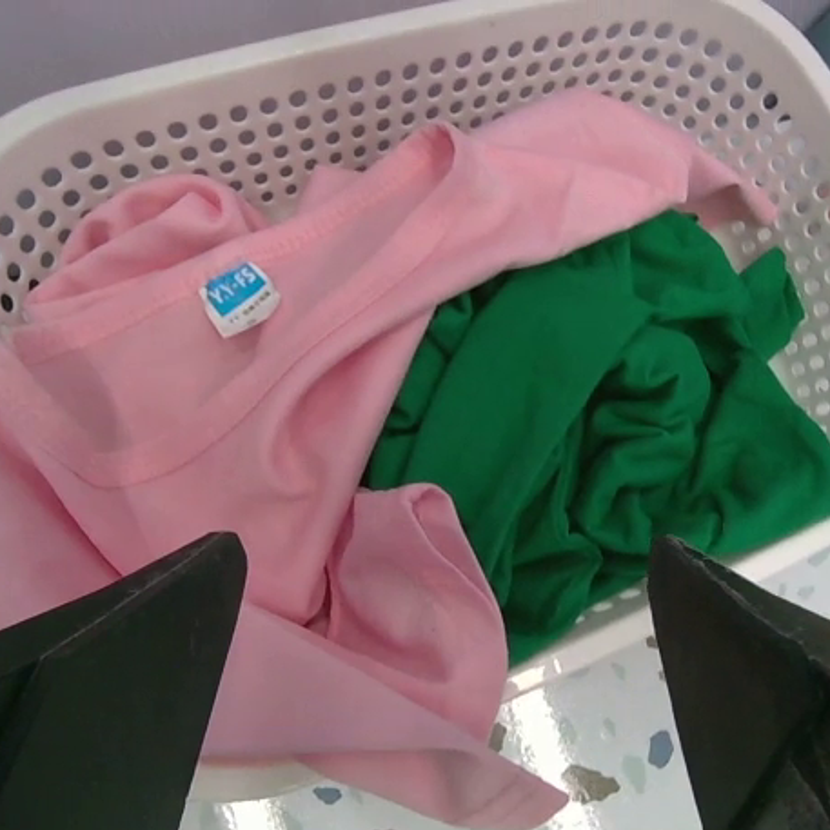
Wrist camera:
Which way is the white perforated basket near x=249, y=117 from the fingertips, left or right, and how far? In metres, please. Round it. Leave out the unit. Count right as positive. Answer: -0.08
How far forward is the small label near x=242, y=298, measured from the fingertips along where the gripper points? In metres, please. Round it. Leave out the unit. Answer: 0.13
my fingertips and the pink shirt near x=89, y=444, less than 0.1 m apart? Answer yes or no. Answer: no
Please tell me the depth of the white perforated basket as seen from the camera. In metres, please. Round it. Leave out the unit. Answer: 0.27
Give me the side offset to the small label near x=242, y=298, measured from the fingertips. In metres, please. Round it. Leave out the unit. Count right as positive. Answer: -0.08
